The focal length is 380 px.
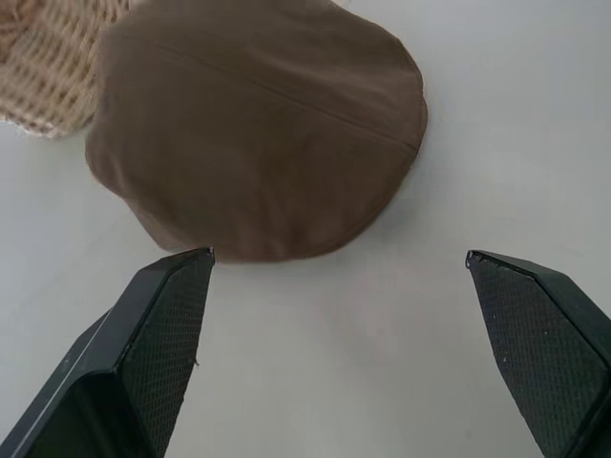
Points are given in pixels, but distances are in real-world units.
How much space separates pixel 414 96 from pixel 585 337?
189 millimetres

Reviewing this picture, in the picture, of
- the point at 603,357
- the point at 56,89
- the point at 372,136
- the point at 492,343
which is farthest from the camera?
the point at 56,89

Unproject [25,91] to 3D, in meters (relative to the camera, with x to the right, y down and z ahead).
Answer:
(-0.284, -0.142, 0.374)

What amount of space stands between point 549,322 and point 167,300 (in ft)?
0.235

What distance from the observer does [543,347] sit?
0.233ft

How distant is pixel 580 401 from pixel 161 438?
0.238 ft

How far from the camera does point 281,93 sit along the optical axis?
0.207 metres

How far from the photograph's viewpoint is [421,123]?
219 millimetres

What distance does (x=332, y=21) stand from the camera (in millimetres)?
228

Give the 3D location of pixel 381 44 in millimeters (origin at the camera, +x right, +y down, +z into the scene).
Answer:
(47, -116, 231)

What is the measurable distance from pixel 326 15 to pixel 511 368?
0.221 meters

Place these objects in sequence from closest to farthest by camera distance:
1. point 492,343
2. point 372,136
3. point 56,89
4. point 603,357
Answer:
point 603,357 < point 492,343 < point 372,136 < point 56,89

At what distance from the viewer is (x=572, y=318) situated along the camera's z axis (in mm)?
64

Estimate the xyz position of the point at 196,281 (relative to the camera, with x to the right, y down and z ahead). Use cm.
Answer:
(-2.6, 1.2, 8.8)

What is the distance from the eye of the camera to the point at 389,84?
222 mm

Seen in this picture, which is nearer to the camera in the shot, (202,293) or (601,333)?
(601,333)

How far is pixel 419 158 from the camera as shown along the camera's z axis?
0.222 m

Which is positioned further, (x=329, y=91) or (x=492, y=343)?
(x=329, y=91)

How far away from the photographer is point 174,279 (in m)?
0.074

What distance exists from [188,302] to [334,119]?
15.2 cm

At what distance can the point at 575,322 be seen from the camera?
0.207ft

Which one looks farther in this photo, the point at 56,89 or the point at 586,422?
the point at 56,89
